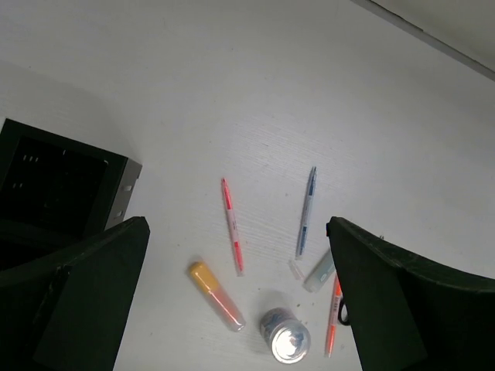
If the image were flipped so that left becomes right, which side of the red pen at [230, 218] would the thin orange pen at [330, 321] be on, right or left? left
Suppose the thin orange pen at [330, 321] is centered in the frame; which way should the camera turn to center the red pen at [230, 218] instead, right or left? left
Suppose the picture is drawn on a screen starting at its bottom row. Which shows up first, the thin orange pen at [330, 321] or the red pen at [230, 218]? the thin orange pen
